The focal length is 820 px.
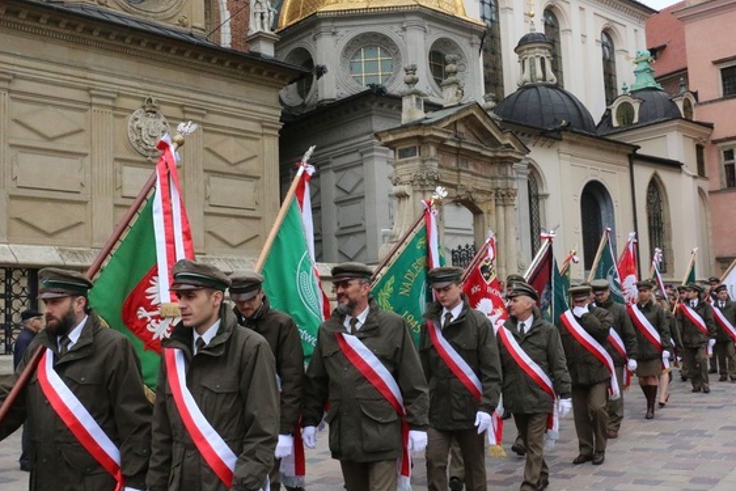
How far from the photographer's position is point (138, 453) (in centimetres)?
428

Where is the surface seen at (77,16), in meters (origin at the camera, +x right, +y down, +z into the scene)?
(-6.41, -5.06, 18.03)

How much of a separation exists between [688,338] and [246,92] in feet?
40.8

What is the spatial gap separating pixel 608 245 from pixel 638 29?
135 feet

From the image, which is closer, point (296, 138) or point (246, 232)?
point (246, 232)

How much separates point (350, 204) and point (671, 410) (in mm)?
13616

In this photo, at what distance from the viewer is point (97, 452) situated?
166 inches

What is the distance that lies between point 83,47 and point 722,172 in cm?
3238

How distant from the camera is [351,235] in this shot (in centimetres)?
2517

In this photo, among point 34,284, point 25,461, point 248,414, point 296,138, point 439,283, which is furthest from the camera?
point 296,138

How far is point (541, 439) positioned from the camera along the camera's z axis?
309 inches

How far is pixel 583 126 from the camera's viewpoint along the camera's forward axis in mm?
33912

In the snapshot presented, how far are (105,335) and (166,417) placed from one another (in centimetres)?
56

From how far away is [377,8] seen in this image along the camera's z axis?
27282 millimetres

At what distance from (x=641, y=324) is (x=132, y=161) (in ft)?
39.7

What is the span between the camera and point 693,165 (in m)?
38.9

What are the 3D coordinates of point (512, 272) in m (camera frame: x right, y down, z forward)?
(3.90, 0.75, 22.11)

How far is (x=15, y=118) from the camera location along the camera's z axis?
17358 millimetres

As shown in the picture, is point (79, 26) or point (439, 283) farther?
point (79, 26)

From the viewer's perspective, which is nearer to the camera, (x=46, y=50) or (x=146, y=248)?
(x=146, y=248)

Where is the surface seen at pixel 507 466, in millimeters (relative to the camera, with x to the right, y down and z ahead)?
(1603, 2547, 9379)

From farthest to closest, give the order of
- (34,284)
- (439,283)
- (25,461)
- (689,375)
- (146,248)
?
(689,375) > (34,284) > (25,461) > (439,283) > (146,248)

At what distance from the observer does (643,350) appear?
12748 mm
